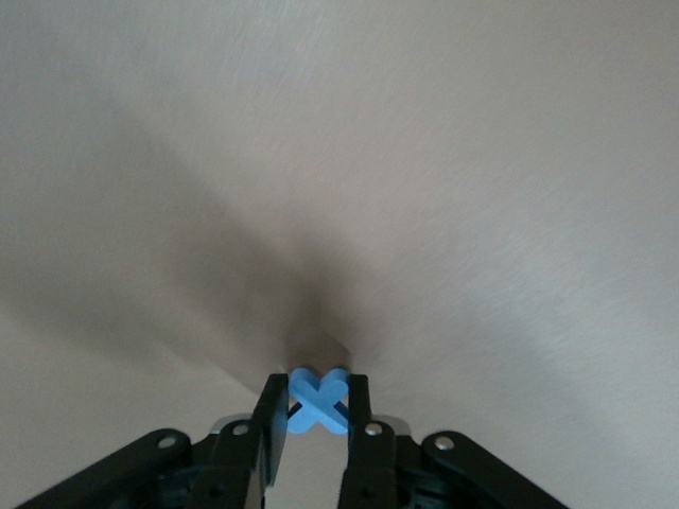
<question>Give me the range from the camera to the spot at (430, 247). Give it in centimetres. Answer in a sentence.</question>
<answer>The depth of the spot at (430, 247) is 15.2 centimetres.</answer>
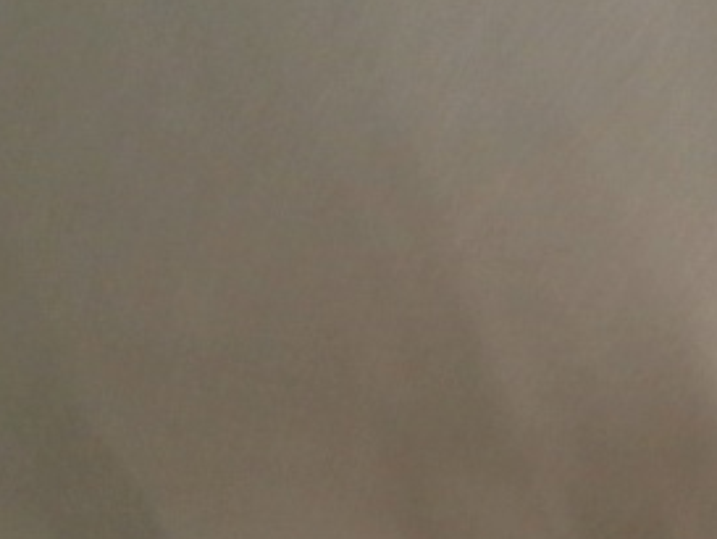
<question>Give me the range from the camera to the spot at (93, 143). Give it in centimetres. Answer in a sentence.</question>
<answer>The depth of the spot at (93, 143) is 18.4 centimetres.</answer>
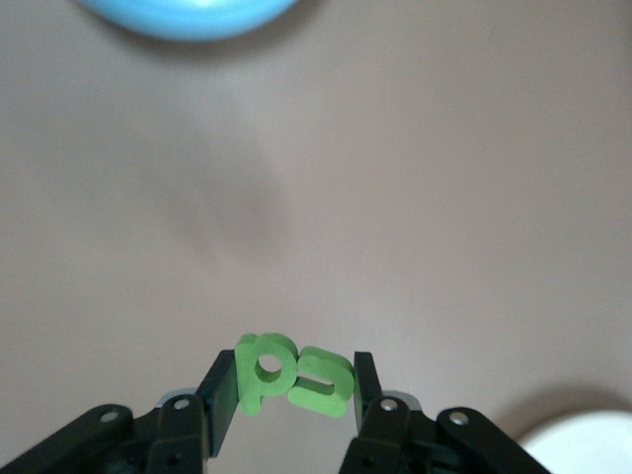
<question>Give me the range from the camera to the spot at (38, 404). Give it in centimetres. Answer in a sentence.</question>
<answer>The depth of the spot at (38, 404) is 25.9 centimetres.</answer>
